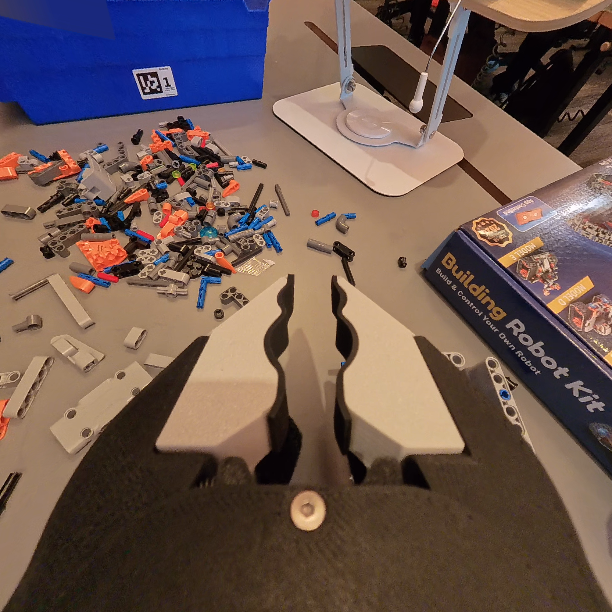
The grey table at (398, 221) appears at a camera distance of 30.9 cm.
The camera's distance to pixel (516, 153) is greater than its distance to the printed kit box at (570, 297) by 20.4 cm.
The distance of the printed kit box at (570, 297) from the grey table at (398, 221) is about 16.2 cm.
